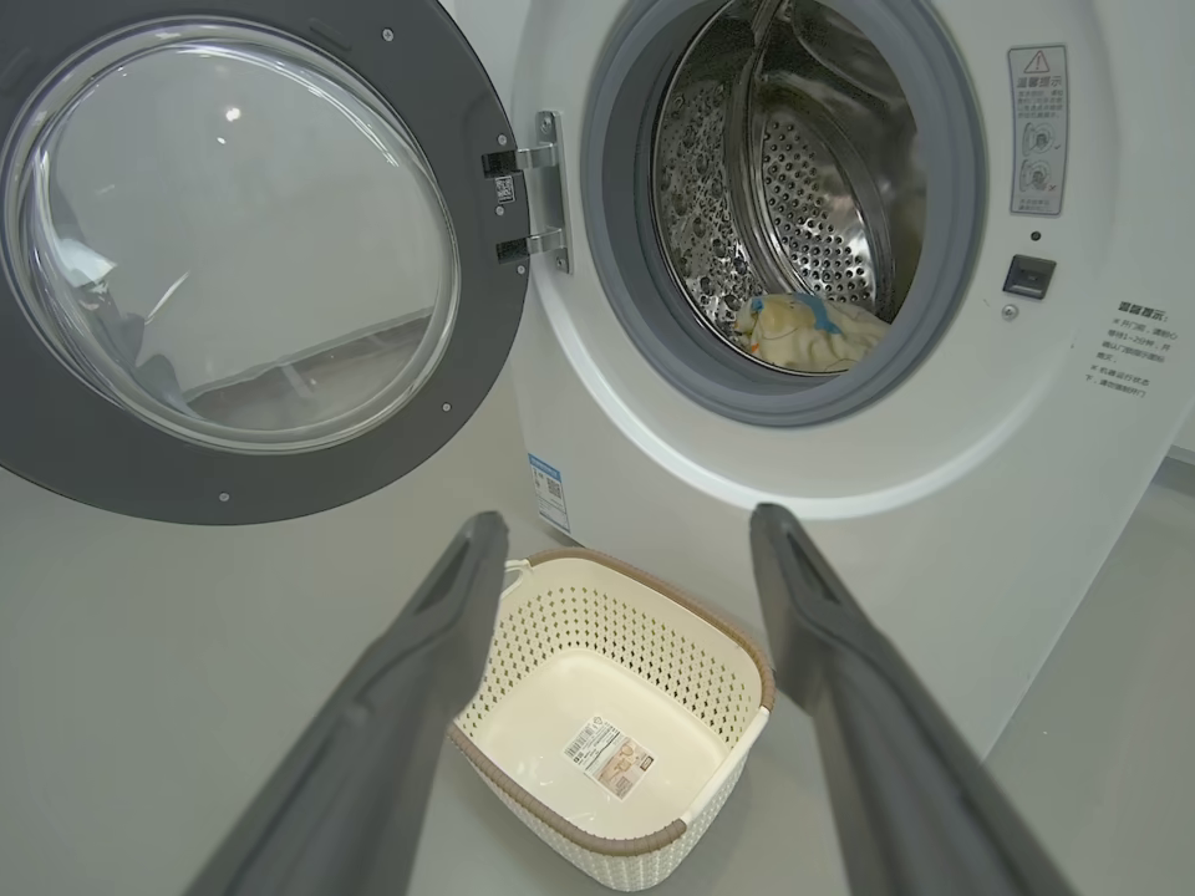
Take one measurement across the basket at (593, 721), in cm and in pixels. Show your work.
Physical size ≈ 23.9 cm
Opposite edges: (529, 826), (674, 590)
Size in pixels = sqrt((674 - 529)^2 + (826 - 590)^2) = 277 px
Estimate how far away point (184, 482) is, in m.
0.48
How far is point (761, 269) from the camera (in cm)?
72.8
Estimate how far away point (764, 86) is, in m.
0.71
